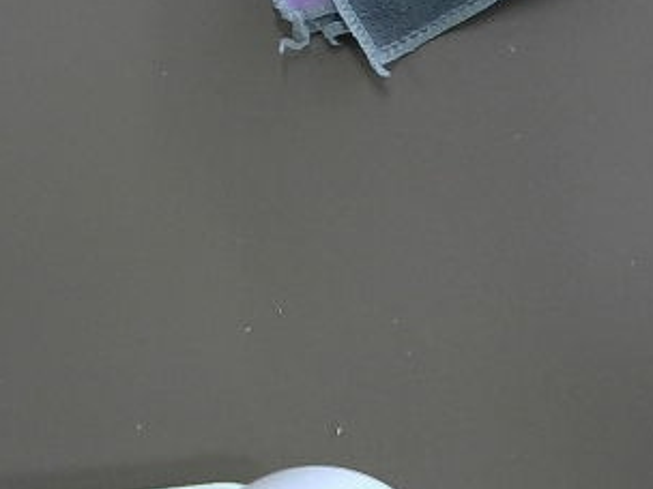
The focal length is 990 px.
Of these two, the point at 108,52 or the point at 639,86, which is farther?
the point at 108,52

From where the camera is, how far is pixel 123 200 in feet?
1.344

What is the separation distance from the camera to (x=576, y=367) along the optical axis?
355mm

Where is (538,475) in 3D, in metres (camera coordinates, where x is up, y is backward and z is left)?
(-0.084, -0.361, -0.077)

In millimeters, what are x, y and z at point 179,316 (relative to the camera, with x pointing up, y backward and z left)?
(-29, -403, 58)

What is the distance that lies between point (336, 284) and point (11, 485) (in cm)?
16.5

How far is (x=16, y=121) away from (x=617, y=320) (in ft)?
0.845

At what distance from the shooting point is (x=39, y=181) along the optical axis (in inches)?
16.59

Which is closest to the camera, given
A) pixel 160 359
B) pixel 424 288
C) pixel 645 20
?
pixel 645 20

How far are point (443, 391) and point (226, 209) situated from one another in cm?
11.1

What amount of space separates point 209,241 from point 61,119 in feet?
0.273

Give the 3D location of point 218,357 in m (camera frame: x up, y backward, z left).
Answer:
(-0.044, -0.398, 0.043)

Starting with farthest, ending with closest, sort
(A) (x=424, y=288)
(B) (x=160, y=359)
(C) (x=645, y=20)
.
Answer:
(B) (x=160, y=359)
(A) (x=424, y=288)
(C) (x=645, y=20)

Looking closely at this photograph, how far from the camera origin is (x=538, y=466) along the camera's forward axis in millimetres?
360

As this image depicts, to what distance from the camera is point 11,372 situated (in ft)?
1.399

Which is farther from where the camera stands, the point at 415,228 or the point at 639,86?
the point at 415,228

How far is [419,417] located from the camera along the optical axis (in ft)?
1.226

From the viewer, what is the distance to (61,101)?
0.418m

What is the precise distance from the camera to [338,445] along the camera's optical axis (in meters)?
0.384

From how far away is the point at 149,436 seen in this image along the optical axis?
408mm

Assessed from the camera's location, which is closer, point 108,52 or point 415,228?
point 415,228

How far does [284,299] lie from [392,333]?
0.147 feet

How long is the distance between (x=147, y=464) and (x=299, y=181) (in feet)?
0.428
